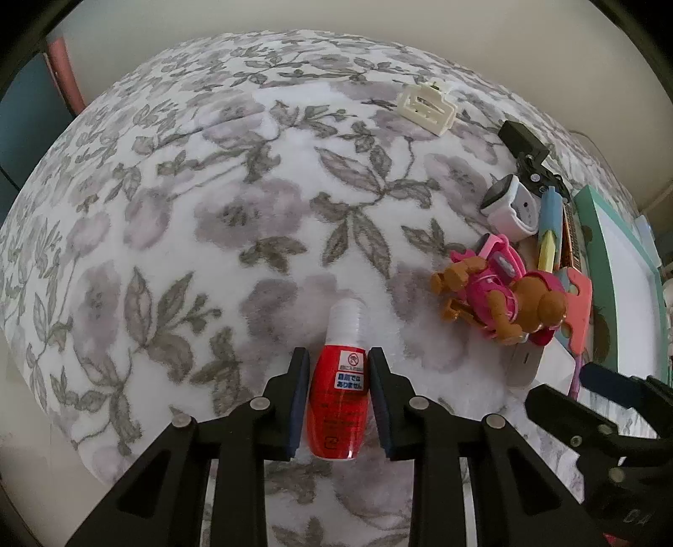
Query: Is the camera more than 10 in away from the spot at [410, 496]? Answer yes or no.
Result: No
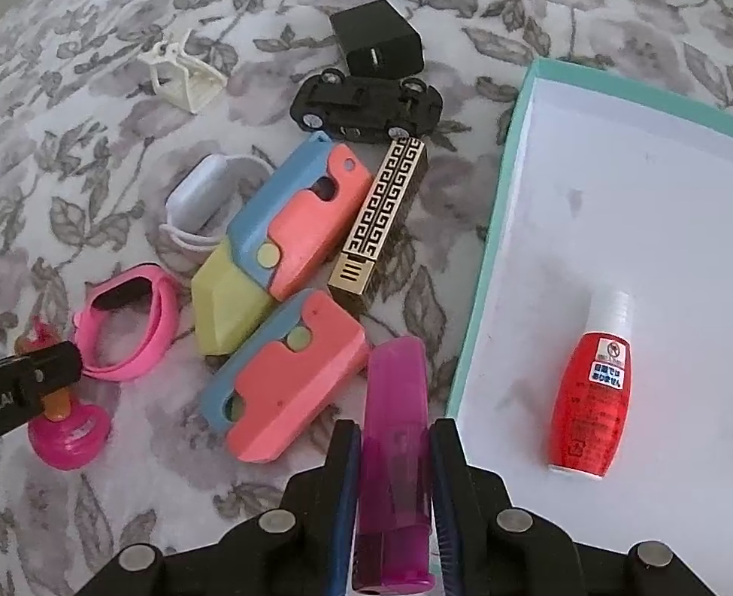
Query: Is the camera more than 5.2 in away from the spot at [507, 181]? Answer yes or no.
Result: Yes
